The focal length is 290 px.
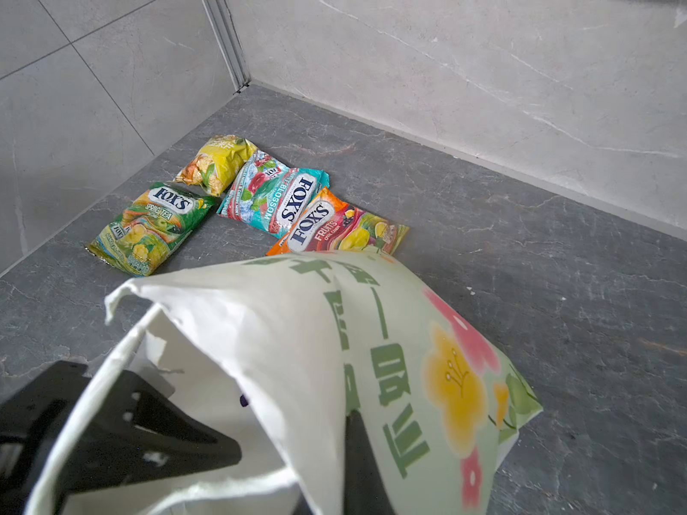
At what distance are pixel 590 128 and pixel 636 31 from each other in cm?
10.1

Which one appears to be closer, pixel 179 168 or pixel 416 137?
pixel 416 137

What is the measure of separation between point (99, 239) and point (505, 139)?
0.651m

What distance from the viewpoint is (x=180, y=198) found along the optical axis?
0.480 meters

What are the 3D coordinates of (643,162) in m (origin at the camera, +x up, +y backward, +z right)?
(0.113, -0.361, 0.383)

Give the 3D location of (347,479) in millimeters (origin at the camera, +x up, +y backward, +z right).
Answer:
(-45, -63, 1)

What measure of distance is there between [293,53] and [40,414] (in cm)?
65.7

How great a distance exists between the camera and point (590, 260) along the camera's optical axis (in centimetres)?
36.8

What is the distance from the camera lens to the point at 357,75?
539 mm

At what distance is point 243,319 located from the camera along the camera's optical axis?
0.078 meters

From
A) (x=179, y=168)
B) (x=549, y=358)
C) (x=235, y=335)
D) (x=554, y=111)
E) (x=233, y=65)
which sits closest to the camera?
(x=235, y=335)

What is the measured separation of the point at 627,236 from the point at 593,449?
26.3cm

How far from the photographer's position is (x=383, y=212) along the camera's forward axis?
45.1cm

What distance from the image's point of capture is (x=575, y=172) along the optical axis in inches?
16.51

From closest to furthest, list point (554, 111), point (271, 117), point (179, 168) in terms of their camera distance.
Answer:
point (554, 111) → point (179, 168) → point (271, 117)

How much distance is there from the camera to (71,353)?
394 millimetres

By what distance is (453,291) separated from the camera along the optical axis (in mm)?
371

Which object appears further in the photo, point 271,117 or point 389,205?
point 271,117

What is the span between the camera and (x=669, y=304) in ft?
1.083

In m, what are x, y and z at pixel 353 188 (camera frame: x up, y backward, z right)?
(0.108, -0.483, 0.017)

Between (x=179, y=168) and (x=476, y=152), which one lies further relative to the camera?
(x=179, y=168)

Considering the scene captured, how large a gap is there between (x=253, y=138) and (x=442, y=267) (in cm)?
43.9

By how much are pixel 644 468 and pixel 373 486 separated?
1.199 feet
